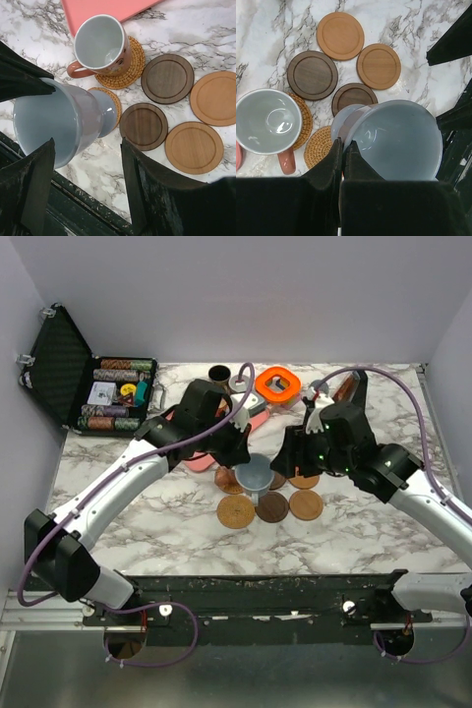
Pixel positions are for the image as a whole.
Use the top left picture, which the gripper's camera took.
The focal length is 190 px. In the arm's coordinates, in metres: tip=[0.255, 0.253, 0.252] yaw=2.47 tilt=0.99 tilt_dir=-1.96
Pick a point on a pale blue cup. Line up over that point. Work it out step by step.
Pale blue cup: at (64, 123)
Spot straight below the gripper: (141, 135)
Gap right in the image: about -0.058 m
Gap up in the image: about 0.019 m
Image right, in the arm's axes = (cos(yaw), sin(yaw)) = (cos(2.47), sin(2.47)) = (-0.783, 0.622)
Image up, in the arm's axes = (-sin(yaw), cos(yaw)) = (-0.622, -0.783)
Move = gap right * image right + gap up * image up = -0.058 * (-0.783, 0.622) + 0.019 * (-0.622, -0.783) = (0.034, -0.051) m
New position = tip + move = (0.255, 0.253) + (0.034, -0.051) = (0.289, 0.202) m
Length of the move = sqrt(0.034^2 + (-0.051)^2) = 0.061 m
Lined up before moving (within 0.02 m)? 0.061 >= 0.02, so no
